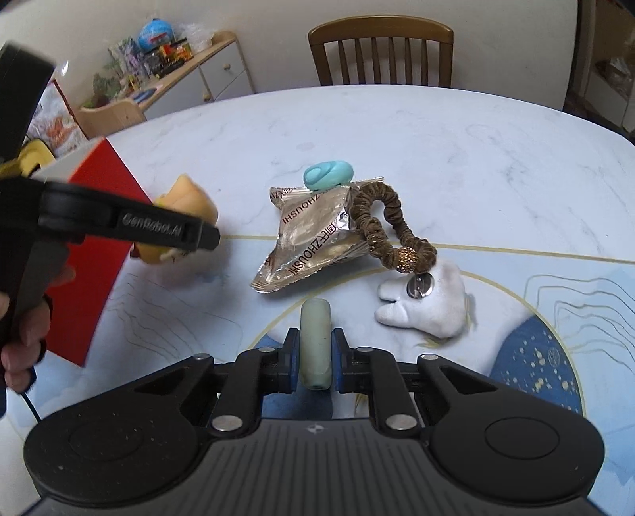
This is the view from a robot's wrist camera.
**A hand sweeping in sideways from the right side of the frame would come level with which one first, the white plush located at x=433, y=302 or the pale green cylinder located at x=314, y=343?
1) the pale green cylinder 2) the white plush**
2

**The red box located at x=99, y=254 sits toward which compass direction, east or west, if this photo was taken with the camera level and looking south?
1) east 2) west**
1

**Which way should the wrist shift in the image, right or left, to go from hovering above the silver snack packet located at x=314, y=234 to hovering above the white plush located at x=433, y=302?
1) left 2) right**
2

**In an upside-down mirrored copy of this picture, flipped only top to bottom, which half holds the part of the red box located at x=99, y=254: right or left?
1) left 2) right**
1

